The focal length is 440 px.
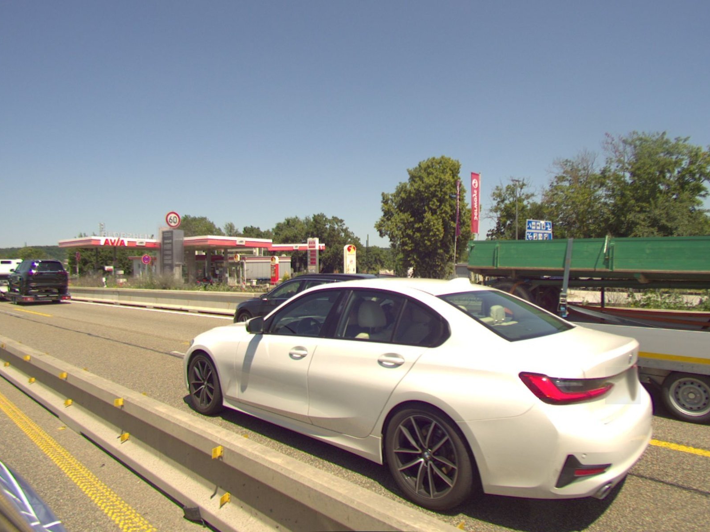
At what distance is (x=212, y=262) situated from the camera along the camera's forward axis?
58530 millimetres

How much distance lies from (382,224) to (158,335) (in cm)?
2679

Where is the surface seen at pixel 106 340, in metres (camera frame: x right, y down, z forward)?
(-5.68, 1.67, 10.34)

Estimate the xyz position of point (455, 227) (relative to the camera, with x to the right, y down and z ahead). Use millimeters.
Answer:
(7831, -2958, 34307)

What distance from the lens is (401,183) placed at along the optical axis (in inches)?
1455

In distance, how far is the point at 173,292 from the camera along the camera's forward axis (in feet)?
60.7

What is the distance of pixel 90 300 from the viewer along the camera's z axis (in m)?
25.4

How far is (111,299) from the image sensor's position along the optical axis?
2342 centimetres

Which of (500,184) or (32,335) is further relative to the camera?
(500,184)

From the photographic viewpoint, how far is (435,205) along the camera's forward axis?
111 feet

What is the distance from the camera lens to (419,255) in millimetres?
35055

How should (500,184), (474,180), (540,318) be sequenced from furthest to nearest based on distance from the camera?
(500,184) → (474,180) → (540,318)

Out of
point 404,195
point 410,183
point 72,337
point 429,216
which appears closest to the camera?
point 72,337

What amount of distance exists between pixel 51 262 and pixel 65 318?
335 inches

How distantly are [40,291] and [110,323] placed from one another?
12.1 metres

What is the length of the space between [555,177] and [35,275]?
158 ft

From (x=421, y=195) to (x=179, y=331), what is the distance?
2623 centimetres

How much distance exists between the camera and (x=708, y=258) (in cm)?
430

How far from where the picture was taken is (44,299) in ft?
75.4

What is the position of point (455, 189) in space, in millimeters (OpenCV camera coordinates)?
(8242, -6018, 35735)

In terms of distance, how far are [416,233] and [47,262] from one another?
23689 mm

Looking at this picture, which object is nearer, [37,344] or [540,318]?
[540,318]

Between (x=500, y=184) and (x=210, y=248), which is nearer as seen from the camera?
(x=210, y=248)
